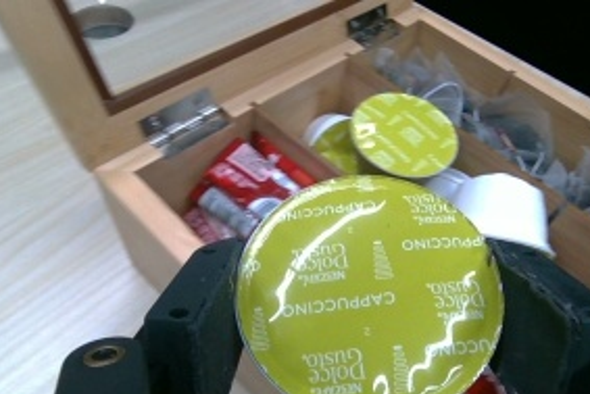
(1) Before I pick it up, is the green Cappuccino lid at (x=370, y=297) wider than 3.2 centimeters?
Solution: Yes
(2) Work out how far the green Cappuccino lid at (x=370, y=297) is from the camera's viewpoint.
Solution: 3.4 inches
